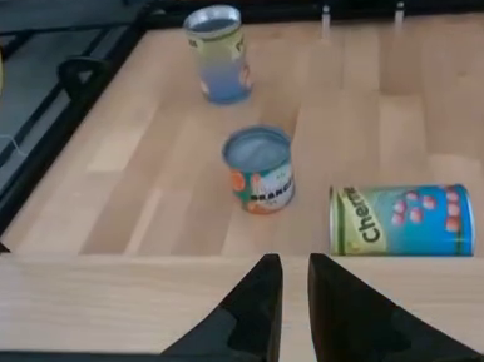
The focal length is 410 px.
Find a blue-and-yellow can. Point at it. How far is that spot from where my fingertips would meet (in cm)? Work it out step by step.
Where the fingertips would meet: at (292, 269), depth: about 11.0 cm
Blue-and-yellow can: at (213, 24), depth: about 47.0 cm
Ahead = object depth - fingertip depth = 47.0 - 11.0 = 36.0 cm
Right of the fingertips: about -5.8 cm
Down from the fingertips: about -22.2 cm
Straight-line distance = sqrt(ahead^2 + right^2 + down^2) = sqrt(36.0^2 + (-5.8)^2 + (-22.2)^2) = 42.7 cm
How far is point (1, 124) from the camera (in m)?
2.17
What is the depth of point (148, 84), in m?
0.58
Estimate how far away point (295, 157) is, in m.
0.44
